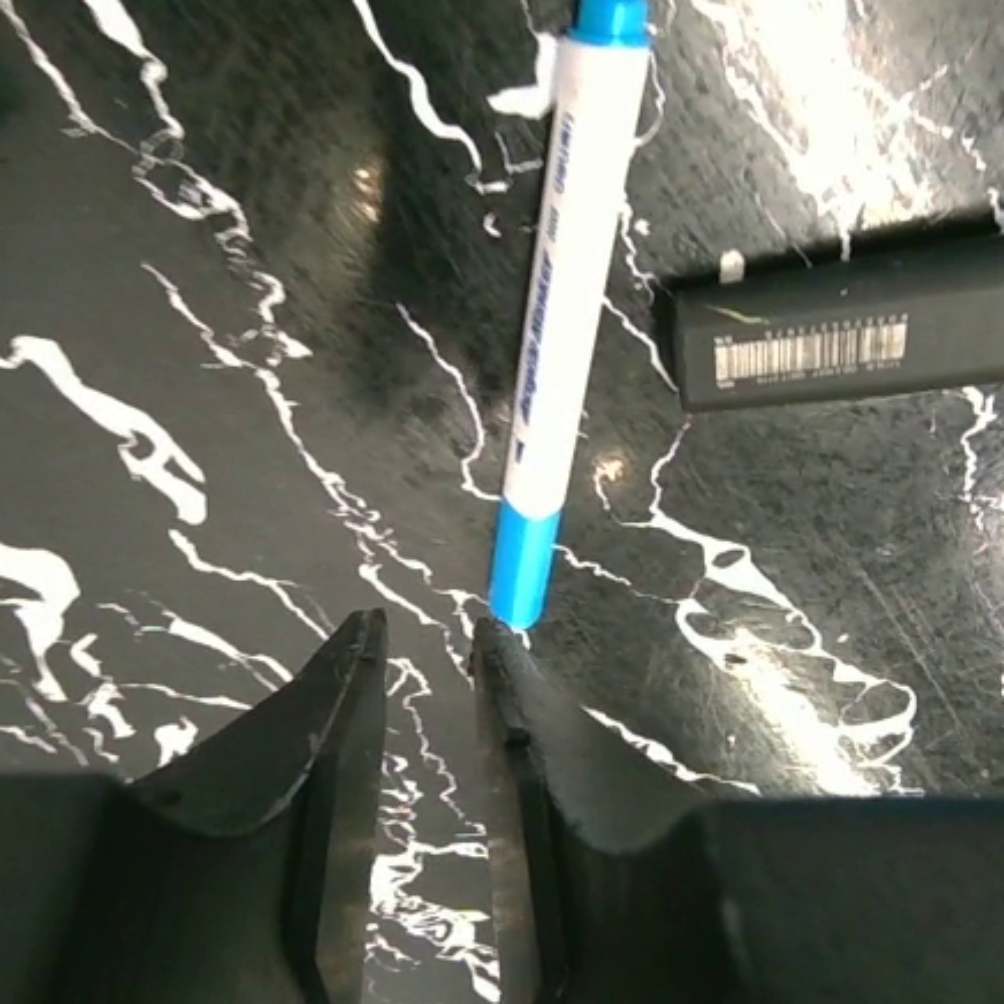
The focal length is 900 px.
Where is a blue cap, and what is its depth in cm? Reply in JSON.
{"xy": [611, 17], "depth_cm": 13.6}
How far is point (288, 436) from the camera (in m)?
0.19
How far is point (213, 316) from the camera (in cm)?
17.5
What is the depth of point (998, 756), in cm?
22.9
